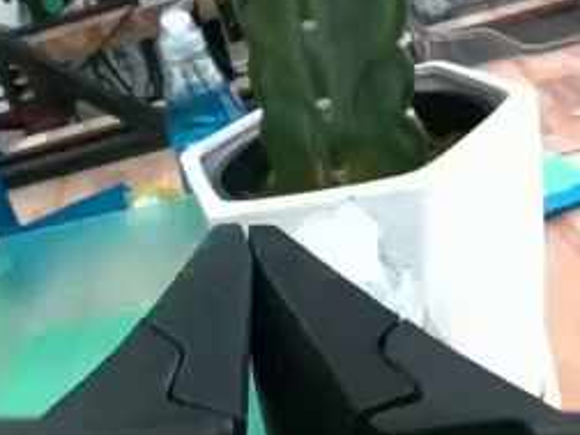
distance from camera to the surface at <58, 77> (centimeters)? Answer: around 72.2 centimeters
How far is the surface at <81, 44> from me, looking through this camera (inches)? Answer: around 67.3 inches
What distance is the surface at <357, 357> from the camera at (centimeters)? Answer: around 7.1 centimeters
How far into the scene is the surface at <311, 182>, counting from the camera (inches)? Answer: around 11.5 inches
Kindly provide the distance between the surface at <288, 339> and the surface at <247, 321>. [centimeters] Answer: around 0.7 centimeters
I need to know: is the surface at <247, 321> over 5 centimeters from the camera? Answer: yes
